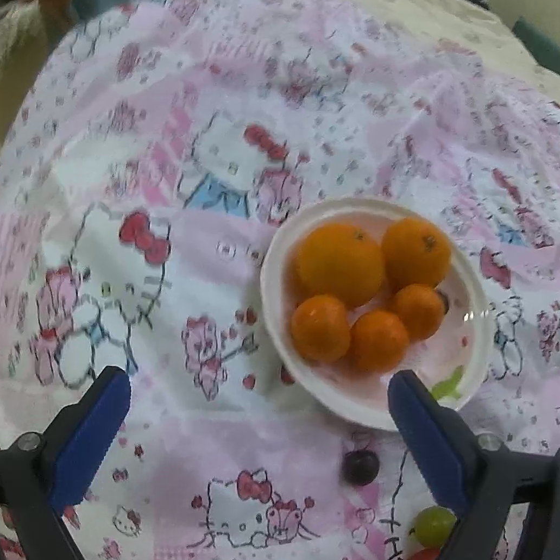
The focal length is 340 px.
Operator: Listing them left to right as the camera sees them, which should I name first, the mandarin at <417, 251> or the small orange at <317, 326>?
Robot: the small orange
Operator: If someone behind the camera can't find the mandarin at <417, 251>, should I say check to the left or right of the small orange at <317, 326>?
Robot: right
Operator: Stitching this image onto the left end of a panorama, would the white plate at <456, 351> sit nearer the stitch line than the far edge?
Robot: yes
